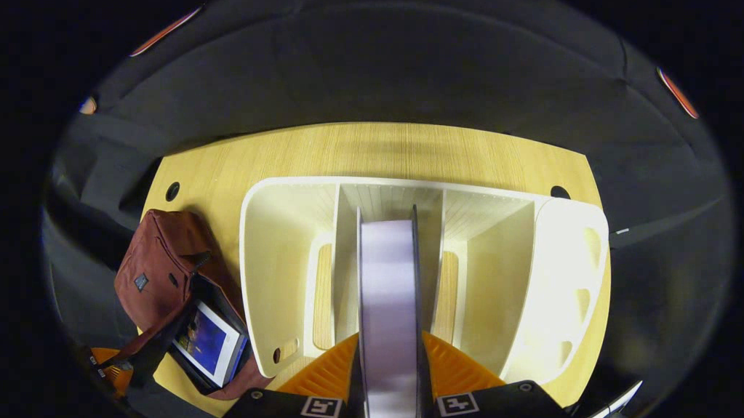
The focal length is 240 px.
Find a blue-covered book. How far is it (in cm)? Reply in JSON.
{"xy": [209, 342], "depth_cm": 27.4}
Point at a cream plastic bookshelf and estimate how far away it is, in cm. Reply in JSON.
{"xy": [280, 264], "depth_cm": 25.0}
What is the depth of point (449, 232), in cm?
29.0
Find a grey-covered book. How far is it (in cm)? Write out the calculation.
Pixel: (388, 322)
Edge pixels: (359, 327), (420, 323)
Span in the image = sqrt((420 - 359)^2 + (327 - 323)^2) = 61 px
Real span: about 3.4 cm
Depth = focal length * real span / span in the image = 240 * 3.4 / 61 = 13.4 cm
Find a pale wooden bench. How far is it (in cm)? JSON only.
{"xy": [381, 147], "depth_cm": 37.9}
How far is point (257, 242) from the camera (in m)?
0.196
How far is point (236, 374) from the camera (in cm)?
28.0
